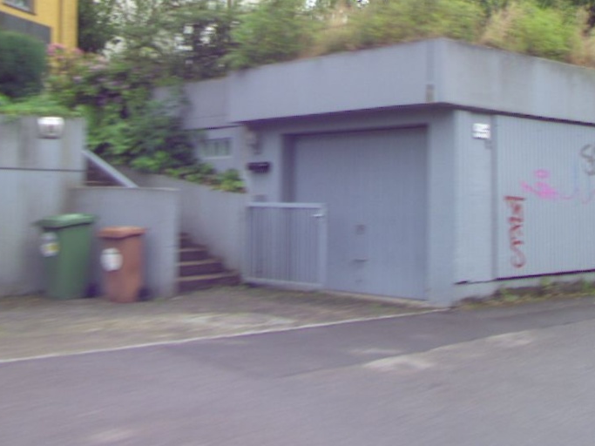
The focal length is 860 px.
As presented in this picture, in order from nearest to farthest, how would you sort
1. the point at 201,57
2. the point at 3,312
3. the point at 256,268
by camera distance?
1. the point at 3,312
2. the point at 256,268
3. the point at 201,57

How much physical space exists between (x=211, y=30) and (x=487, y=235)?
561 centimetres

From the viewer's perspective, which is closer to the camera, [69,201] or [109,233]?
[109,233]

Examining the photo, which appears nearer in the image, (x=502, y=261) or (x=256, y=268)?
(x=502, y=261)

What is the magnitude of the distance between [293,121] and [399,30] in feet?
7.07

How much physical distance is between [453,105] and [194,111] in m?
4.80

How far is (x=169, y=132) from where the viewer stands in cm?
1369

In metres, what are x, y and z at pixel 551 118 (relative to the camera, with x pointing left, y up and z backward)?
(-3.30, 1.33, -11.80)

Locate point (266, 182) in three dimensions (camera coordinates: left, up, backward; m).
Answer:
(0.47, 0.57, -12.64)

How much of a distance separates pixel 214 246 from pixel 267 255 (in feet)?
3.06

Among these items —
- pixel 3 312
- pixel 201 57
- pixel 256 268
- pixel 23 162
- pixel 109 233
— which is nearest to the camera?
pixel 3 312

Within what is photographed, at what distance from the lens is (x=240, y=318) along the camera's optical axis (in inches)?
357

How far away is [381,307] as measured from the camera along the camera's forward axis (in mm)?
10148

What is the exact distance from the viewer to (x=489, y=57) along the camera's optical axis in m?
10.8

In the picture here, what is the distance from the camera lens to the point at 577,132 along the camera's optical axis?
12229 mm

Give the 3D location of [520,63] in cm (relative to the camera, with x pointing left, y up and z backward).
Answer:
(-278, 194, -1120)

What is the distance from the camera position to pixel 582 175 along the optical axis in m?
12.3

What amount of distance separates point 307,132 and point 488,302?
3520 mm

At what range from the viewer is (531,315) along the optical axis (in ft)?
32.2

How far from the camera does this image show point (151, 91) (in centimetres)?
1446

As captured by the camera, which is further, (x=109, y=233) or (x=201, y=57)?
(x=201, y=57)

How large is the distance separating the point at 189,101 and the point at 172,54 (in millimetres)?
1314

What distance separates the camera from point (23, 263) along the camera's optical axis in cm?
1141
